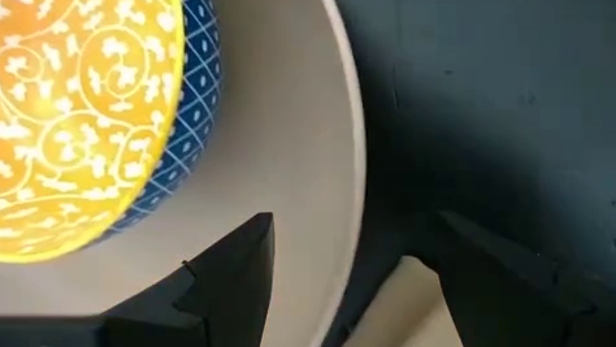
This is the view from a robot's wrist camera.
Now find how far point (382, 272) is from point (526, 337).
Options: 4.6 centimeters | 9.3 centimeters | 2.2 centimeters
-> 9.3 centimeters
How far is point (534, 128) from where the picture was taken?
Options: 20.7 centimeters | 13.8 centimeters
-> 13.8 centimeters
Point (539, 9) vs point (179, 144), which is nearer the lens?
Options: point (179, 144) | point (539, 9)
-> point (179, 144)
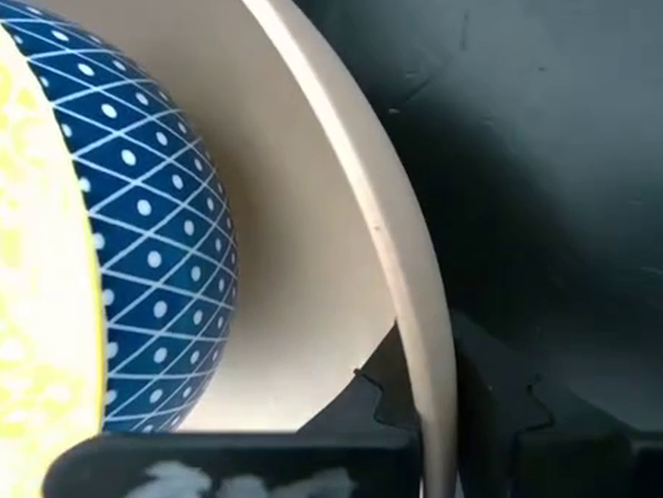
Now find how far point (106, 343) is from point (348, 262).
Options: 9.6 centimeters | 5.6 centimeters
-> 5.6 centimeters
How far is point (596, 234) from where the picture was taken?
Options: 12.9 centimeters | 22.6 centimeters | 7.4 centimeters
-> 12.9 centimeters
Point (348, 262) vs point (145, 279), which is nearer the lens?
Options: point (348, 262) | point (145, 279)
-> point (145, 279)
